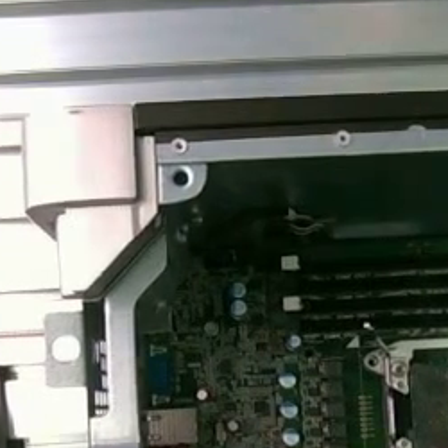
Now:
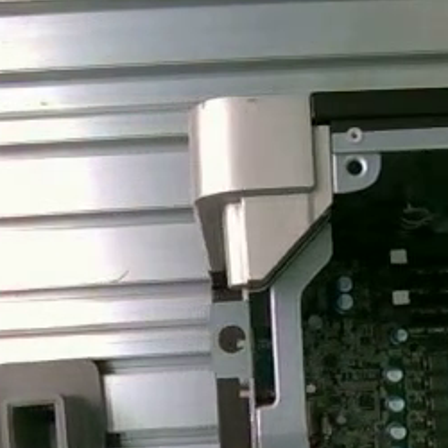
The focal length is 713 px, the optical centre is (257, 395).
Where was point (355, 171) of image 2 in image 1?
[181, 181]
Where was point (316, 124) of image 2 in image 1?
[140, 135]
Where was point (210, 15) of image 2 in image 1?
[112, 21]
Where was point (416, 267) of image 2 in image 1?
[310, 273]
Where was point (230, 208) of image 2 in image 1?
[60, 219]
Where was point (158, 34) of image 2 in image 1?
[60, 41]
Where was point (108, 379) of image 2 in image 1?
[9, 384]
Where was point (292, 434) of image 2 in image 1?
[123, 444]
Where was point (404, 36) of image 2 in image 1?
[306, 42]
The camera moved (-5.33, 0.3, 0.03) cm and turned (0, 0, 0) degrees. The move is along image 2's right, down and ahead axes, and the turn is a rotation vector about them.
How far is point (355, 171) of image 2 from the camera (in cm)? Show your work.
Same point in image 1: (181, 181)
Lens distortion: small
Corrected for the turn = (181, 181) rotated by (0, 0, 0) degrees = (181, 181)
Shift in x = 181 − 355 = -174 px
Pixels from centre = 181 − 257 = -76 px
Depth = (focal length × move right − pixels from centre × move ahead) / shift = (713 × (-5.33) − (-76) × 0.03) / (-174) = (-3800.29 − (-2.28)) / (-174) = -3798.01 / (-174) = 21.8 cm
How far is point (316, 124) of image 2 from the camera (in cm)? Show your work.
Same point in image 1: (140, 135)
Lens distortion: small
Corrected for the turn = (140, 135) rotated by (0, 0, 0) degrees = (140, 135)
Shift in x = 140 − 316 = -176 px
Pixels from centre = 140 − 257 = -117 px
Depth = (focal length × move right − pixels from centre × move ahead) / shift = (713 × (-5.33) − (-117) × 0.03) / (-176) = (-3800.29 − (-3.51)) / (-176) = -3796.78 / (-176) = 21.6 cm
